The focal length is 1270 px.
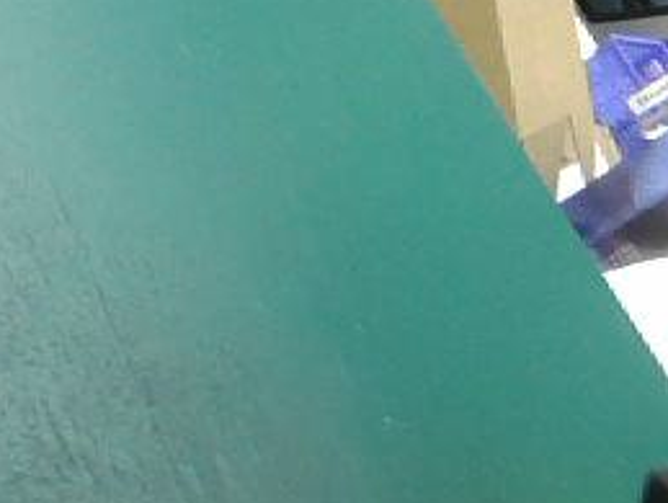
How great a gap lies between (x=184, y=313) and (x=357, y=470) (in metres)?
0.109

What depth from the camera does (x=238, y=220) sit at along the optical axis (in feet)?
2.053

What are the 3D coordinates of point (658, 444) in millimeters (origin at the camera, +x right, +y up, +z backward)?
(209, -126, -871)

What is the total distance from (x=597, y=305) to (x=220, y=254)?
40.5 cm

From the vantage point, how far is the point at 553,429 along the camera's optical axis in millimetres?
762

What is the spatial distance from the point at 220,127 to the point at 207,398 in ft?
0.607

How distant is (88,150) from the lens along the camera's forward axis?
562 mm

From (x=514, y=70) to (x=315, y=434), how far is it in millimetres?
914

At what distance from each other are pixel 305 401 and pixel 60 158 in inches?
6.17

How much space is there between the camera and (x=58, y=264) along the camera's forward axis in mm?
502

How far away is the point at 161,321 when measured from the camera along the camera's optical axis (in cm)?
53.4

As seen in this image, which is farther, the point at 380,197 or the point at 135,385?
the point at 380,197

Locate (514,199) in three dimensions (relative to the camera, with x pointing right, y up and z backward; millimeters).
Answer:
(125, 36, -924)

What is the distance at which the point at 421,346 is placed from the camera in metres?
0.696

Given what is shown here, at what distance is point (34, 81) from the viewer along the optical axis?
560mm

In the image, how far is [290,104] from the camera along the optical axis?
29.23 inches

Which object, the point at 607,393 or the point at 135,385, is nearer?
the point at 135,385

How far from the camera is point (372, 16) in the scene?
3.013 feet

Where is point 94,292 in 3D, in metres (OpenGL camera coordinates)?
(-0.097, -0.017, -0.510)

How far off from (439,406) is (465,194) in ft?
0.734
